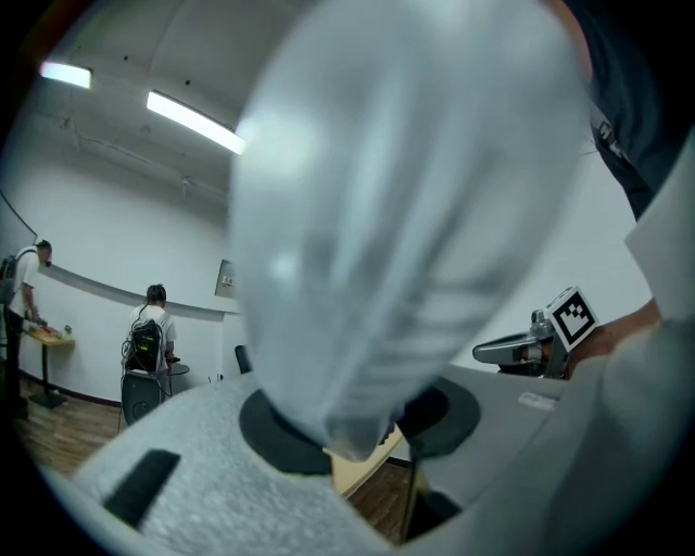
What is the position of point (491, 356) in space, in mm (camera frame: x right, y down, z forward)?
(204, 118, 183)

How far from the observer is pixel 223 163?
5.100ft

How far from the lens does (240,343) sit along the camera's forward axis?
1.954 metres

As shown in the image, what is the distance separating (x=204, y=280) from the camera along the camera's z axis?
5.729ft

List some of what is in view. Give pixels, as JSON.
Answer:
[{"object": "calculator", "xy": [402, 218]}]

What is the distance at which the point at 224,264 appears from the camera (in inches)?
78.90

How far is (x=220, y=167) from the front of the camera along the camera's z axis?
1599mm

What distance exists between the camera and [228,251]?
82.25 inches

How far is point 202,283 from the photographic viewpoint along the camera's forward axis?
1.716m

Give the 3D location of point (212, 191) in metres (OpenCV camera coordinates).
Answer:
(-1.846, -1.127, 1.628)

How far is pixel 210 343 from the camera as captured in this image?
164.8 cm
